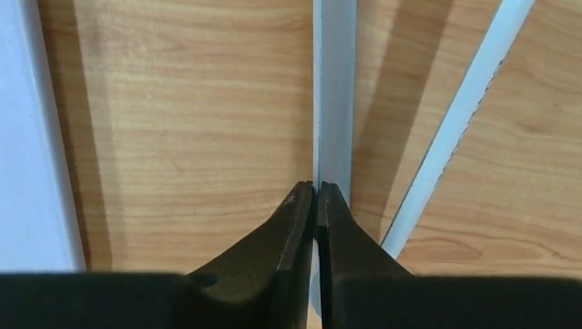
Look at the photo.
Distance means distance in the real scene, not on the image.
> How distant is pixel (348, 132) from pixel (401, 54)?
1.2 inches
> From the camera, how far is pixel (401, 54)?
5.5 inches
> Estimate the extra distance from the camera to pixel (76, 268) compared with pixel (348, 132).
0.9 inches
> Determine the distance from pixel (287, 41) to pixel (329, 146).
1.4 inches
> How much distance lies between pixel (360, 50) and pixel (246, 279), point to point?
3.4 inches
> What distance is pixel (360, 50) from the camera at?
5.5 inches
